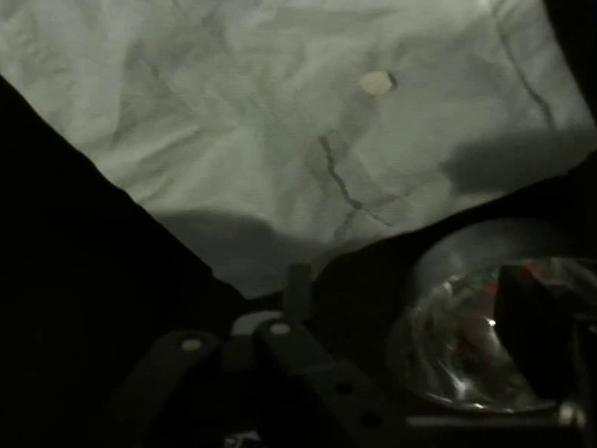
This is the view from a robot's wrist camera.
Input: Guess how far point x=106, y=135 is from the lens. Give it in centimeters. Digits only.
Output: 25.3
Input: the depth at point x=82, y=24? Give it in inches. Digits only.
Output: 8.6
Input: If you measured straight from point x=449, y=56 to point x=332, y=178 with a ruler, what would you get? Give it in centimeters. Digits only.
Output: 7.5
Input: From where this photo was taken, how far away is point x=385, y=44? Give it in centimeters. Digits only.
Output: 21.3
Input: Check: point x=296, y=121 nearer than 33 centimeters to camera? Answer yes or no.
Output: Yes
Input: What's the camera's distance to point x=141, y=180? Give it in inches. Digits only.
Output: 10.7
